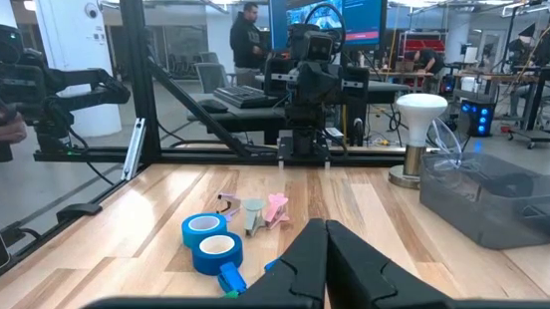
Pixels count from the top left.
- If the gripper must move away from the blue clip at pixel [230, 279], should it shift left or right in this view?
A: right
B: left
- A
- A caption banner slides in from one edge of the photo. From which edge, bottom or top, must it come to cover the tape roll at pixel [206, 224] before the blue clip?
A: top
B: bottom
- A
